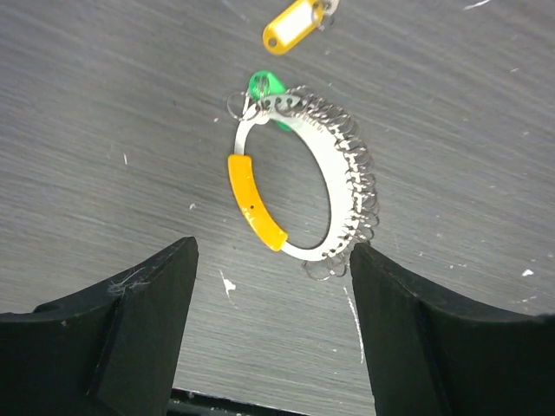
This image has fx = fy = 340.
What's the sideways correction so the jaws line up with the green key at (264, 84)?
=> left: 8 mm
Which way, and how far, should the hand shift sideways to be centered on the yellow key at (301, 17)?
=> right: 18 mm
Determine the axial distance between the fingertips and the yellow key at (301, 17).
=> approx. 171 mm
How far ahead of your fingertips is the green key at (264, 84), counting only the way the gripper faces?
=> approx. 141 mm
